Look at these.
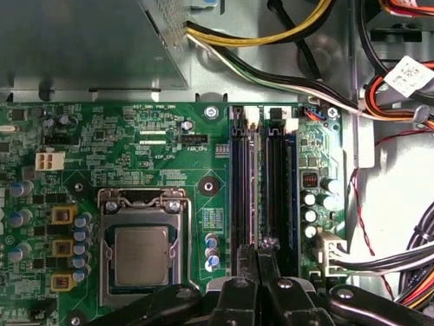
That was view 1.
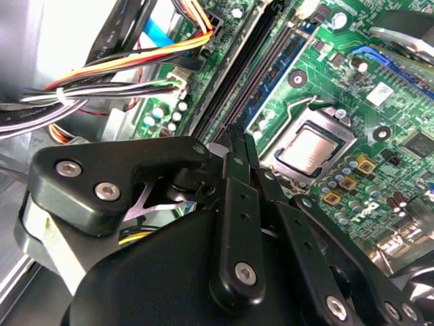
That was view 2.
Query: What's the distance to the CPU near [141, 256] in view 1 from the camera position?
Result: roughly 19.2 cm
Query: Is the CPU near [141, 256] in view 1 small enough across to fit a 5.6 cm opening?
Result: yes
